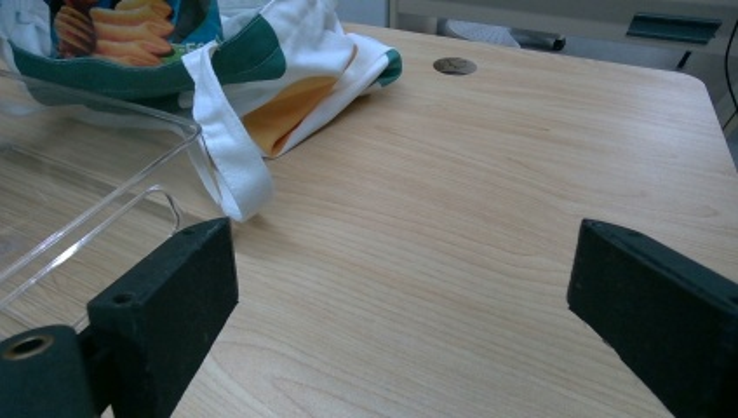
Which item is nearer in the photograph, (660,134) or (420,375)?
(420,375)

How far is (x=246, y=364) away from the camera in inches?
7.27

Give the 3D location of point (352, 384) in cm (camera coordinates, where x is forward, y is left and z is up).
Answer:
(17.8, 0.7, -8.3)

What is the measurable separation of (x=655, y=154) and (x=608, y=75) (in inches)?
5.83

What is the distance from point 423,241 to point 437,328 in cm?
6.0

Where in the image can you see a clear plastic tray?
(79, 216)

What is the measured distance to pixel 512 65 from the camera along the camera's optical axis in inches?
16.94

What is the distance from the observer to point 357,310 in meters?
0.206

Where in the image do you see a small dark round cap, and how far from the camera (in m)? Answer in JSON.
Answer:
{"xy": [455, 67], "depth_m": 0.430}

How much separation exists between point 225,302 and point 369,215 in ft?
0.578

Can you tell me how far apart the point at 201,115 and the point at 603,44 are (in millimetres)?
2079

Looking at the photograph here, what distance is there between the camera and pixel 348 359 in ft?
0.610

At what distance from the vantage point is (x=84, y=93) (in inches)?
10.49

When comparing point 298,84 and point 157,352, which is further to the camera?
point 298,84

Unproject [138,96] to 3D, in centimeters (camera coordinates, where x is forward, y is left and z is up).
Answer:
(26.7, 16.3, 7.9)

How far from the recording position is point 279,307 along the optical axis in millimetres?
208

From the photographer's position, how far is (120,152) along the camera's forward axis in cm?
32.0

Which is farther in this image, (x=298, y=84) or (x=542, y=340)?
(x=298, y=84)

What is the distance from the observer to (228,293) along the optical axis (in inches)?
3.52
